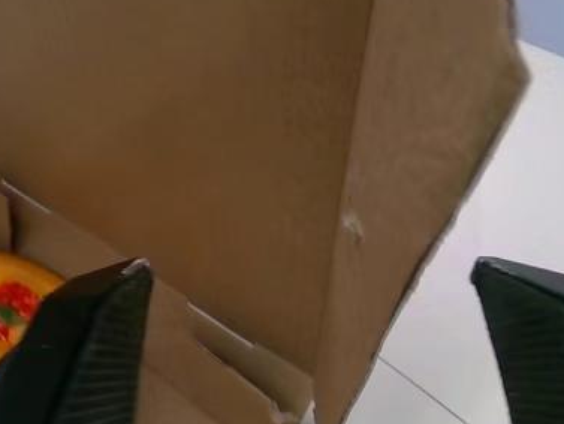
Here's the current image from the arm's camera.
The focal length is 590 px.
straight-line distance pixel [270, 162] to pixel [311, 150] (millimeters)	15
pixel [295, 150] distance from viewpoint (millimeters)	133
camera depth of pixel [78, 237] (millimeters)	267
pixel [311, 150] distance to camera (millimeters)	130
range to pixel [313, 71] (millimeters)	114
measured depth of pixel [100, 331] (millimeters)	73
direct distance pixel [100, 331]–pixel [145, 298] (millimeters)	26
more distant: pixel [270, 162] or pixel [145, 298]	pixel [270, 162]
